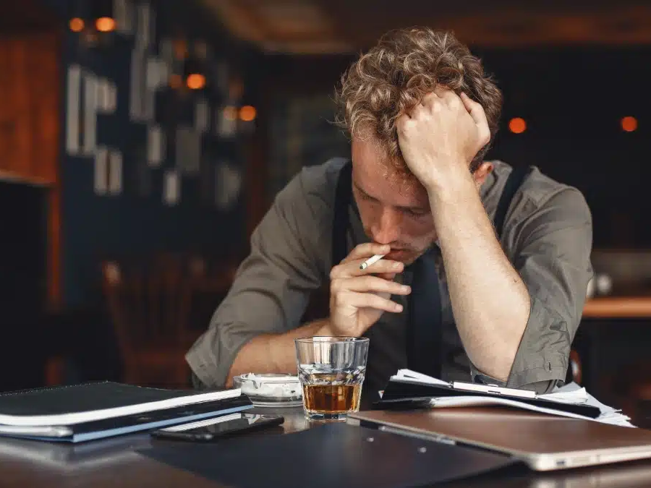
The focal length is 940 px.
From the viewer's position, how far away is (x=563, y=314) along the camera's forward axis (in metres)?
1.44

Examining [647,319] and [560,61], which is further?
[560,61]

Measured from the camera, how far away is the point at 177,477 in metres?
0.82

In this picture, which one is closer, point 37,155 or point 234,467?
point 234,467

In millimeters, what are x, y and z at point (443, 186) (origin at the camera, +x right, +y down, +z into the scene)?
(172, -85, 1379)

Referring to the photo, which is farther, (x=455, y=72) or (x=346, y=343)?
(x=455, y=72)

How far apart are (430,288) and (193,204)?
5.97 metres

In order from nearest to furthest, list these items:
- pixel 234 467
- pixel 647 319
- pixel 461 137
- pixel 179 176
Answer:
1. pixel 234 467
2. pixel 461 137
3. pixel 647 319
4. pixel 179 176

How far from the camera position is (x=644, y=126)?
8.99 m

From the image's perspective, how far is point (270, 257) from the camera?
1.80 meters

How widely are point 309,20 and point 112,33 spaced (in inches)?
116

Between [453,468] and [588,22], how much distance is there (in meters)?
8.08

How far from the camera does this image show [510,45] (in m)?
9.07

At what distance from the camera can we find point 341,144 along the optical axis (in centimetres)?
964

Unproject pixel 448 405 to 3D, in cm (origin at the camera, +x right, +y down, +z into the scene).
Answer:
(14, 18, 107)

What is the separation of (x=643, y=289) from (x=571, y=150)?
160 inches

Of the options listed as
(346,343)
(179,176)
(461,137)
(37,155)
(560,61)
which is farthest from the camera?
(560,61)

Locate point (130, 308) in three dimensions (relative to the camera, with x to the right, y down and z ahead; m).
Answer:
(-0.92, 0.31, 4.49)

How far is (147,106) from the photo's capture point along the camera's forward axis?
6225mm

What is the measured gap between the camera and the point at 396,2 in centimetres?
744

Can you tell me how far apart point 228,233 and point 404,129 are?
7.24 metres

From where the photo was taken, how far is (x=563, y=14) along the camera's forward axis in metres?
7.98

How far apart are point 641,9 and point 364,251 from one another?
714 centimetres
